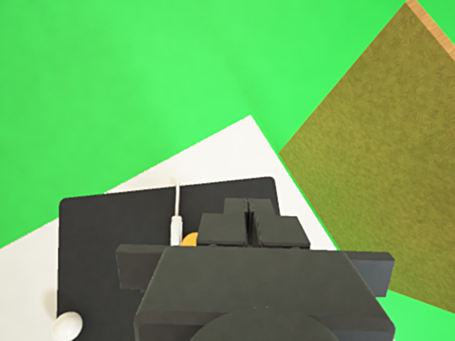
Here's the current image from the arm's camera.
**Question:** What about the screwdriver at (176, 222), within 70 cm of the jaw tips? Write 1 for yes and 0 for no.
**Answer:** 1

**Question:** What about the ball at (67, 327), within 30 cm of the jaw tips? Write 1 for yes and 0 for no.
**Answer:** 0

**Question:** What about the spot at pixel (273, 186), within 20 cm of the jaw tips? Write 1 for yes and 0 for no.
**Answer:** 0

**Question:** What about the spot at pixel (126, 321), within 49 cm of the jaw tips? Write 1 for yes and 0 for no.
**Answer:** 1

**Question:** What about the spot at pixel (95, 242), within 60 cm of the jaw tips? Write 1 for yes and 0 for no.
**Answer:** 1

